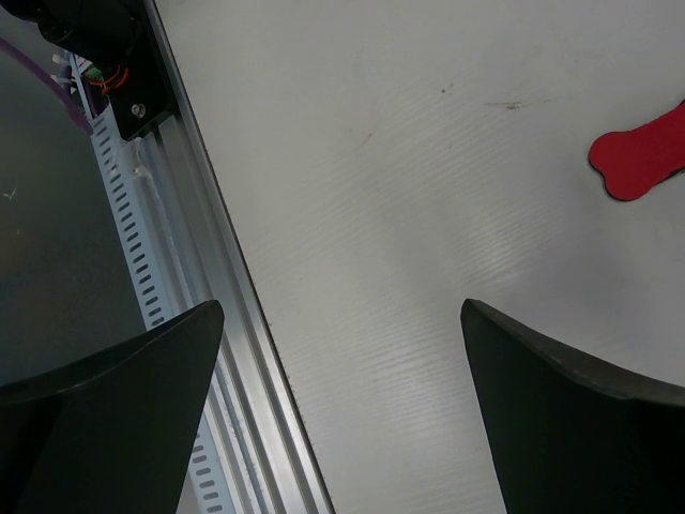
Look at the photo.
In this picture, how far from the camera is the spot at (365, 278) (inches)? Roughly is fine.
12 inches

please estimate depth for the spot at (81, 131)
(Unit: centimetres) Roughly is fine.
44 centimetres

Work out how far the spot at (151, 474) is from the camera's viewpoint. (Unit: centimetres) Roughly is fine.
10 centimetres

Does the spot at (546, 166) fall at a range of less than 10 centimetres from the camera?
Nope

